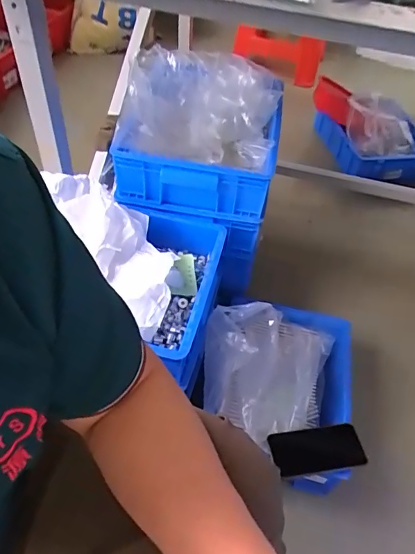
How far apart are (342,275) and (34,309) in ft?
4.118

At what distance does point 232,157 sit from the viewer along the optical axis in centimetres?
82.8

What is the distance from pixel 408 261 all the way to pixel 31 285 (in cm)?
130.3

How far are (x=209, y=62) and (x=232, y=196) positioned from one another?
1.134 feet

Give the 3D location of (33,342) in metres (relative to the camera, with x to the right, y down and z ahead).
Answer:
(-0.095, 0.036, 0.236)

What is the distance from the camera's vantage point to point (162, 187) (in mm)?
782

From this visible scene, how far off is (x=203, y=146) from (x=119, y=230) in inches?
9.07

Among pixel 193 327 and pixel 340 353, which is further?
pixel 340 353

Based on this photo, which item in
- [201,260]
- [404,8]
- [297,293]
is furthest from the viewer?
[297,293]

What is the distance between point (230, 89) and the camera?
2.820 feet

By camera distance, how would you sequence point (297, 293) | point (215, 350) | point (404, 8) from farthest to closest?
point (297, 293), point (215, 350), point (404, 8)

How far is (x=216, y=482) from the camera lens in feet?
1.111

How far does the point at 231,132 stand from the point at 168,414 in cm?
60.9

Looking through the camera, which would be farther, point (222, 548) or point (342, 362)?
point (342, 362)

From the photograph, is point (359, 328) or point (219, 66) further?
point (359, 328)

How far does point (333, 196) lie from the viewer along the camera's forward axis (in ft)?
4.017

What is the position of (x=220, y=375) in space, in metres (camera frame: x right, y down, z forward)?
(0.022, 0.168, 0.740)

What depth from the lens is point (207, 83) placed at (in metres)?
0.911

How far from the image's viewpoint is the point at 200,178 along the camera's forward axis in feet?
2.494

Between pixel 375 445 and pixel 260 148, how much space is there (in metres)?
0.641

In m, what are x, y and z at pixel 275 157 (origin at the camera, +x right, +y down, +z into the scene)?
(0.128, -0.226, 0.818)

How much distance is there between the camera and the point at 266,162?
81.4 cm

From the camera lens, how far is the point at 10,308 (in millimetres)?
217
